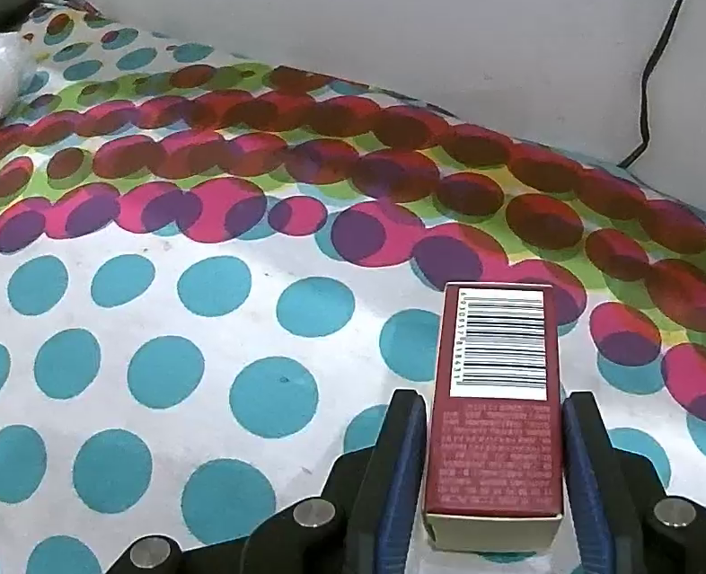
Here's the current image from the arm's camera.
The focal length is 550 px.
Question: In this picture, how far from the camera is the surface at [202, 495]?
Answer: Roughly 10.7 centimetres from the viewpoint.

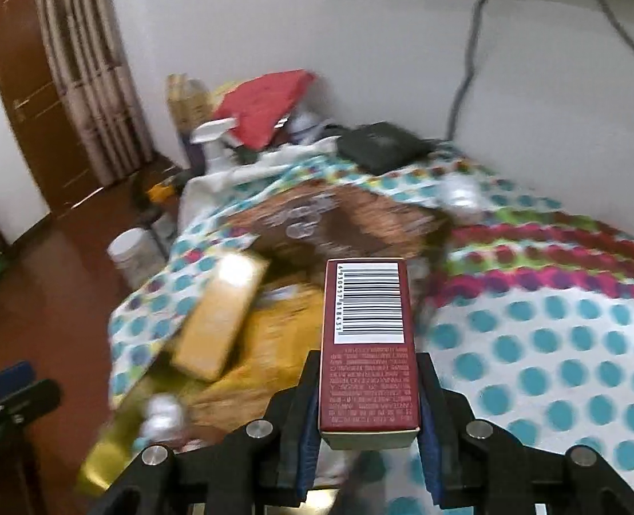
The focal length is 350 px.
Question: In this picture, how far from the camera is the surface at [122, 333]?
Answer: Roughly 36.7 centimetres from the viewpoint.

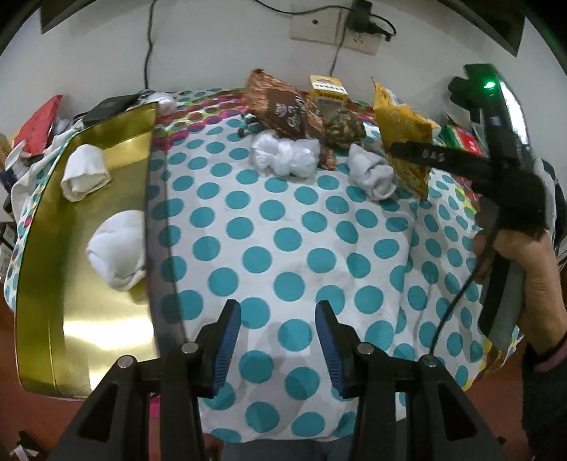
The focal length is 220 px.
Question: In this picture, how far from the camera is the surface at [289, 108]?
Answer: Roughly 21.1 centimetres from the viewpoint.

